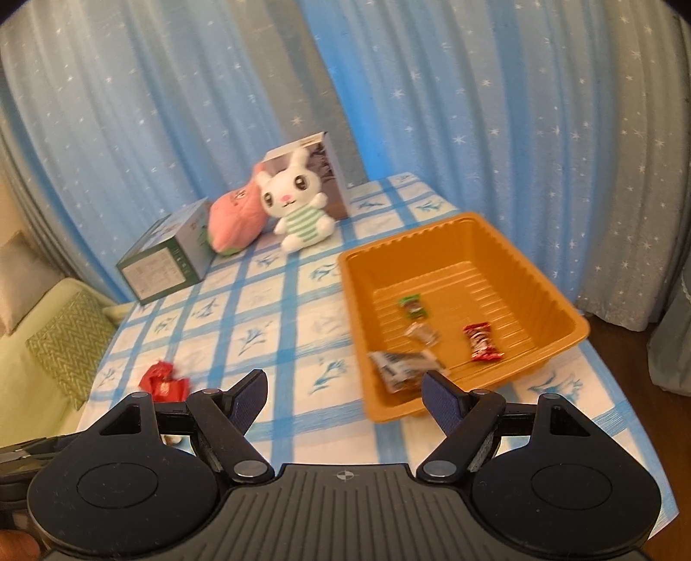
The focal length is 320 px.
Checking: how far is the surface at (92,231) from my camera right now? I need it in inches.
43.0
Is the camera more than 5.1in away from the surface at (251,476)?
no
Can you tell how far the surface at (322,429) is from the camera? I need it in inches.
12.7
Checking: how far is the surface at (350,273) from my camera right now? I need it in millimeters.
424
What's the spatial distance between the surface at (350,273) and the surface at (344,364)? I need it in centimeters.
11.9
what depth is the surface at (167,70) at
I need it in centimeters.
67.0
